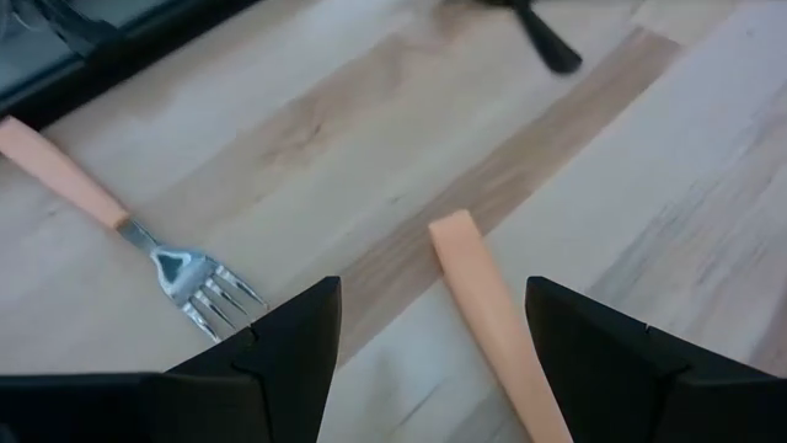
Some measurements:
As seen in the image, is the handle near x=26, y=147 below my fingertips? no
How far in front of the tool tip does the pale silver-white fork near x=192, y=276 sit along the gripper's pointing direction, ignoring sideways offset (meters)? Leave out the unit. 0.059
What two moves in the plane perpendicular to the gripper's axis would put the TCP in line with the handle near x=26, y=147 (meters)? 0.210 left / 0.023 up
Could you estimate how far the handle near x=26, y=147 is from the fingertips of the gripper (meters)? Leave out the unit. 0.241
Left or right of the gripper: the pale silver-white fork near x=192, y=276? left
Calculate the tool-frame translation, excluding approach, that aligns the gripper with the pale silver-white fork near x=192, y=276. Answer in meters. 0.101 left / 0.025 down
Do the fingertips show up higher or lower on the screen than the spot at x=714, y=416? higher
